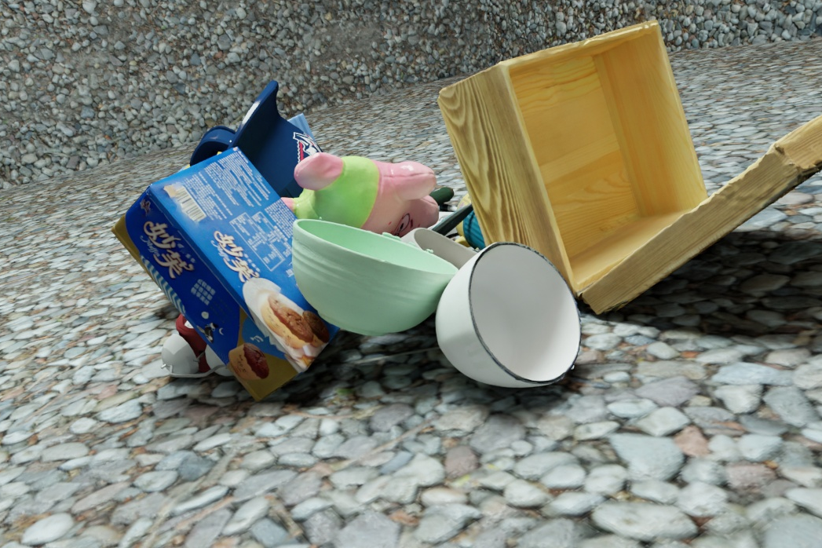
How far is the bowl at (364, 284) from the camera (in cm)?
63.8
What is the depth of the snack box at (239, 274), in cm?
67.8
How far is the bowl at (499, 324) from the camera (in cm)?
57.6
